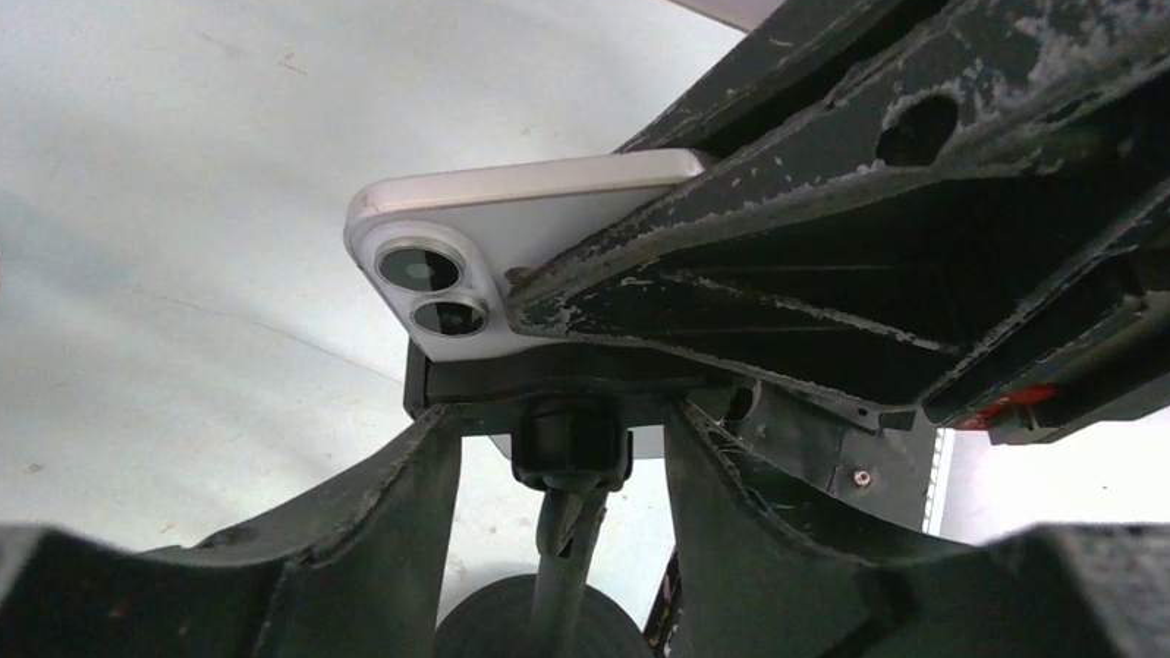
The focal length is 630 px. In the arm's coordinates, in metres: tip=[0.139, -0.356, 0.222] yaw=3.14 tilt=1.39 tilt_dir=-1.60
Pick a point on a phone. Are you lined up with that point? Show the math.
Phone: pixel (459, 230)
Where the gripper would land, going straight down: (560, 410)
Gap right in the picture ≈ -0.023 m
Gap up in the picture ≈ 0.011 m
Picture right, in the arm's axes = (cos(yaw), sin(yaw)) = (cos(3.14), sin(3.14)) = (-1.000, 0.002)
Picture up, in the arm's axes = (-sin(yaw), cos(yaw)) = (-0.002, -1.000)
Move = gap right × picture right + gap up × picture up = -0.023 × (-1.000, 0.002) + 0.011 × (-0.002, -1.000) = (0.023, -0.011) m
Goal = tip + move = (0.139, -0.356) + (0.023, -0.011) = (0.162, -0.367) m
Length of the move = √(0.023² + (-0.011)²) = 0.025 m
Lined up (within 0.02 m)? 0.025 ≥ 0.02, so no
